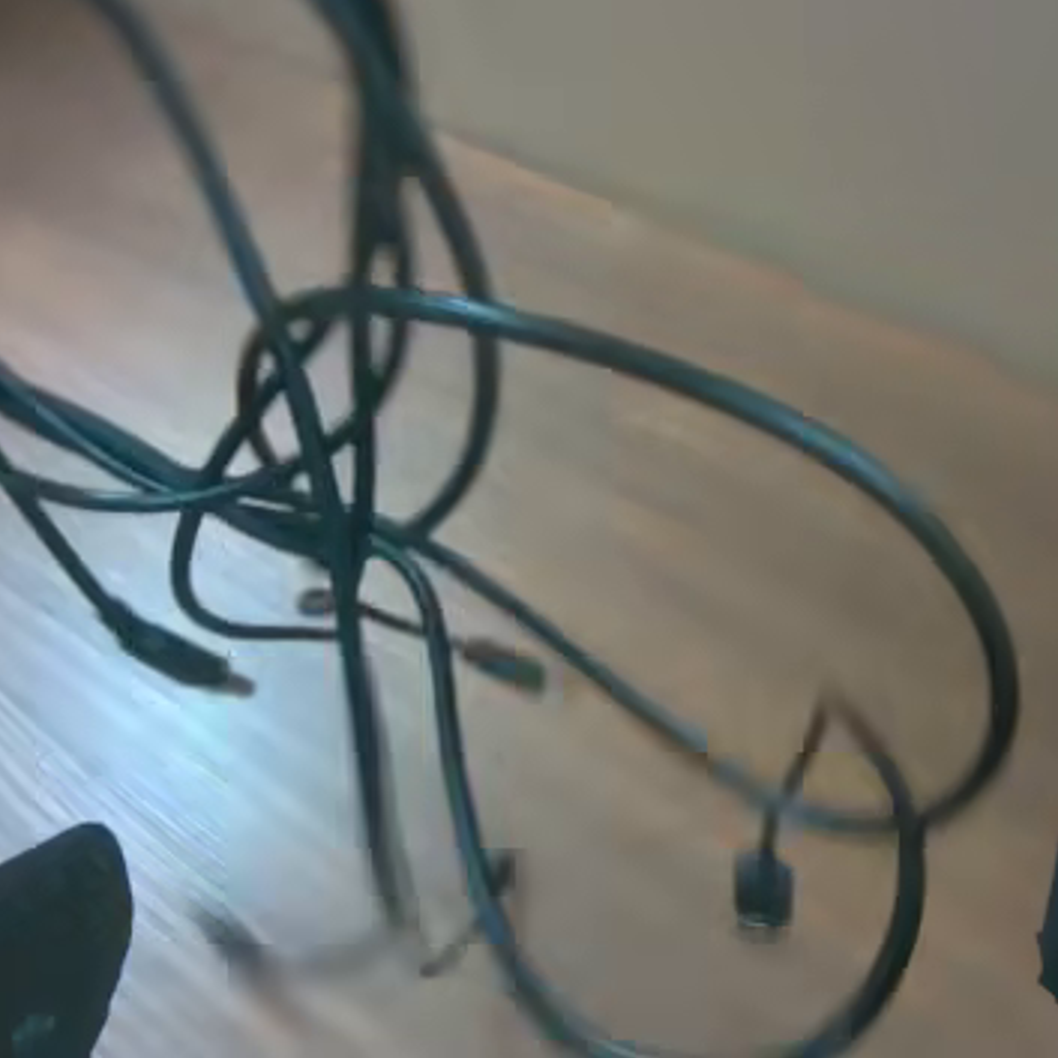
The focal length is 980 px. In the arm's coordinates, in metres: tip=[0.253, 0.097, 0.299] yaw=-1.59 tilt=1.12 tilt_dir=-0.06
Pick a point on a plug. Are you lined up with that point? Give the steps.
Plug: pixel (762, 873)
Going straight down, the gripper lands: below the picture
Gap right in the picture: about 0.096 m
Gap up in the picture: about 0.114 m
Picture right, in the arm's axes = (cos(yaw), sin(yaw)) = (cos(-1.59), sin(-1.59)) = (-0.019, -1.000)
Picture up, in the arm's axes = (-sin(yaw), cos(yaw)) = (1.000, -0.019)
Move = gap right * picture right + gap up * picture up = 0.096 * (-0.019, -1.000) + 0.114 * (1.000, -0.019) = (0.112, -0.098) m
Target = tip + move = (0.253, 0.097) + (0.112, -0.098) = (0.365, -0.001) m
Length of the move = sqrt(0.112^2 + (-0.098)^2) = 0.149 m
Lined up (within 0.02 m)? 0.149 >= 0.02, so no
